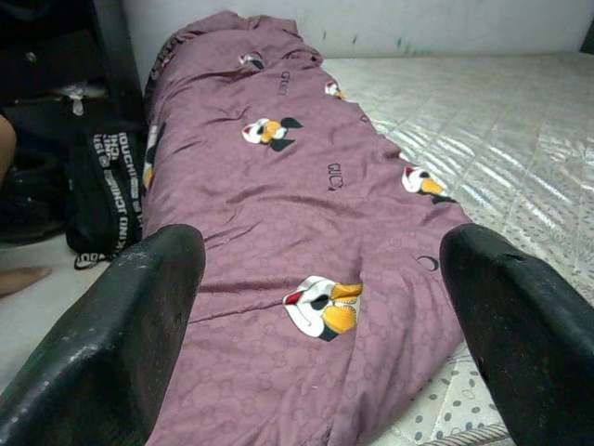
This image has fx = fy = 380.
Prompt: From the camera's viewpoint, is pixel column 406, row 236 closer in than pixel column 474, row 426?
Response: nope

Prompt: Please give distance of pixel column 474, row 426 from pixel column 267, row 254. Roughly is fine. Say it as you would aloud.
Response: twenty-eight centimetres

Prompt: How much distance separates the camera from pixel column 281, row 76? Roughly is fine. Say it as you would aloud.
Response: one hundred seven centimetres

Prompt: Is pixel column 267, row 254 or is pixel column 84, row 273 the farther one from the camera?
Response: pixel column 84, row 273

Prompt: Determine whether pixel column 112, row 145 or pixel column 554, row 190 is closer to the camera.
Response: pixel column 554, row 190

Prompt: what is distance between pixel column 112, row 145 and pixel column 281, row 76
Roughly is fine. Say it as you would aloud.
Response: fifty-one centimetres

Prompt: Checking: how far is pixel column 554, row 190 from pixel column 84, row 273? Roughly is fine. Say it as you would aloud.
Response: one hundred eleven centimetres

